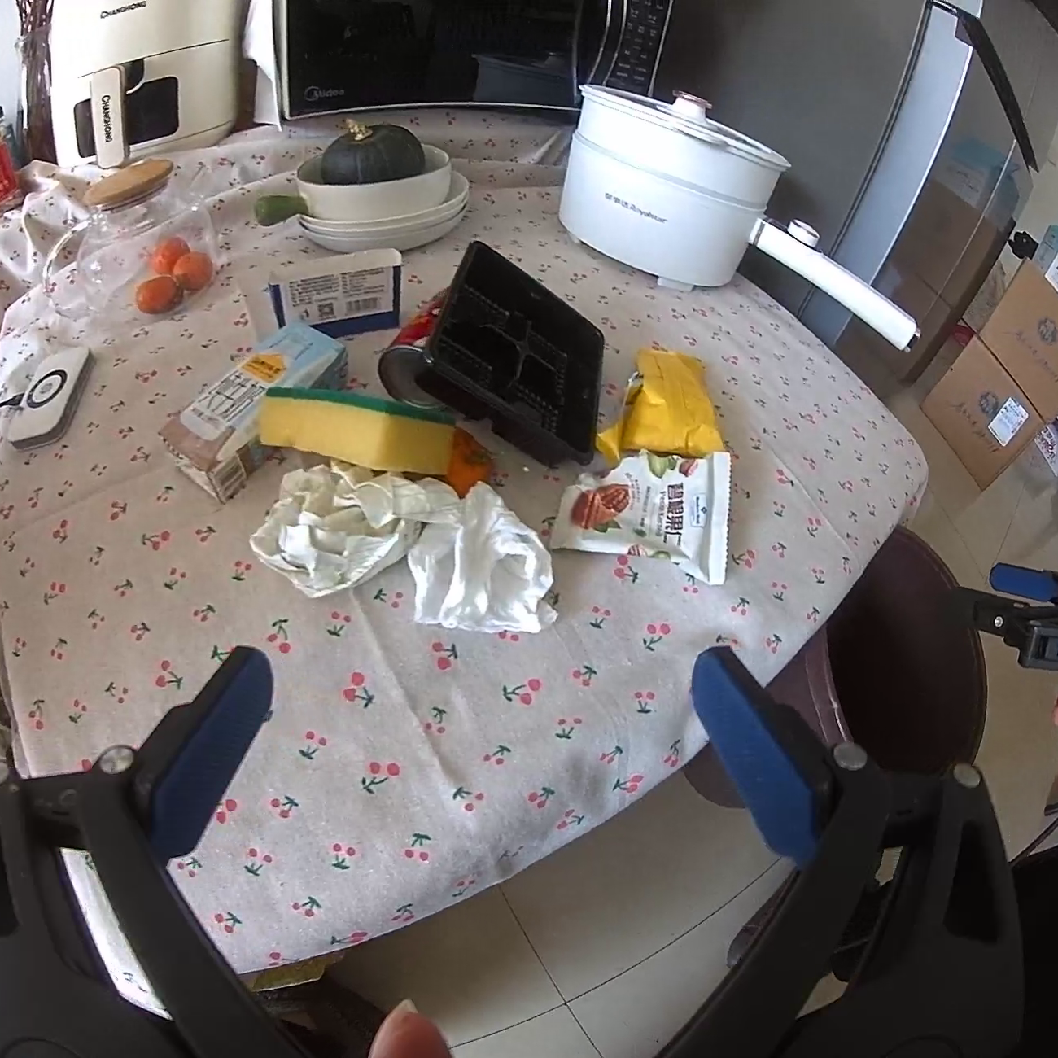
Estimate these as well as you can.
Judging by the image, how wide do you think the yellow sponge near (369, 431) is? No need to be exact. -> A grasp on the yellow sponge near (369, 431) requires a jaw opening of about 3 cm.
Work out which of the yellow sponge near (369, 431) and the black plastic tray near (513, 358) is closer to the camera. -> Between the yellow sponge near (369, 431) and the black plastic tray near (513, 358), the one that comes first in depth is the yellow sponge.
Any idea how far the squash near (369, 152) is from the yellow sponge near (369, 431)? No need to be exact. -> The segment joining the squash near (369, 152) and the yellow sponge near (369, 431) has a length of 33 cm.
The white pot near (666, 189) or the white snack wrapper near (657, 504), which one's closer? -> Of the two, the white snack wrapper near (657, 504) and the white pot near (666, 189), the one nearest the camera is the white snack wrapper.
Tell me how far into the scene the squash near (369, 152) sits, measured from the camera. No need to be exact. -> The camera sees the squash near (369, 152) at a depth of 36 cm.
